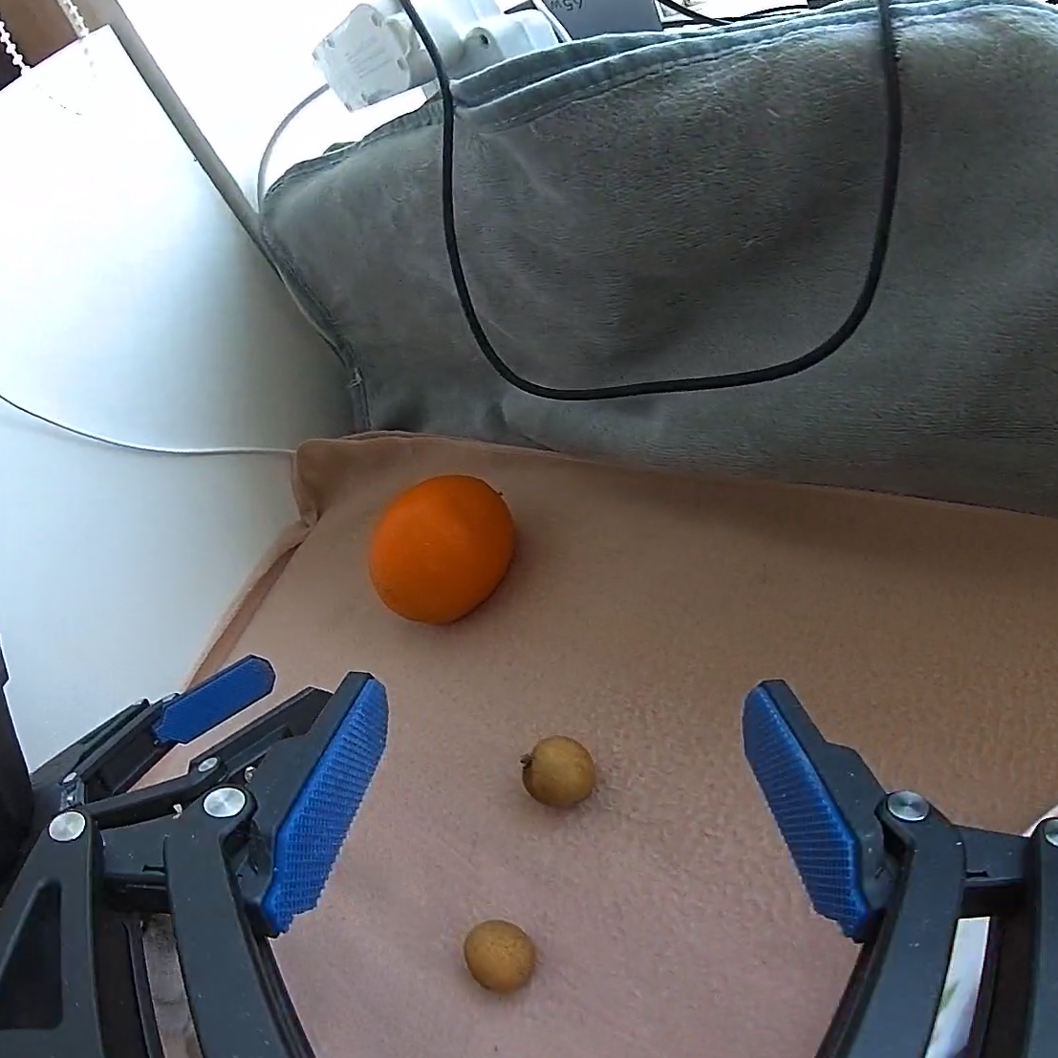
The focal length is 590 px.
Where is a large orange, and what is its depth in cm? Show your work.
Pixel: (442, 547)
Edge pixels: (385, 604), (496, 492)
Size in the image = sqrt((496 - 385)^2 + (604 - 492)^2) = 158 px
Physical size: about 7.5 cm
Distance from the camera = focal length * physical size / size in the image = 590 * 7.5 / 158 = 28.0 cm
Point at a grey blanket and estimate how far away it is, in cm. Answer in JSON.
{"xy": [701, 189], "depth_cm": 15.4}
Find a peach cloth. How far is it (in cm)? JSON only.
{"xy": [994, 659], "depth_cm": 16.5}
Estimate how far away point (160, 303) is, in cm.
27.4
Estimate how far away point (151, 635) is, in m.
0.307
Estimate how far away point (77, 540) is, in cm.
25.9
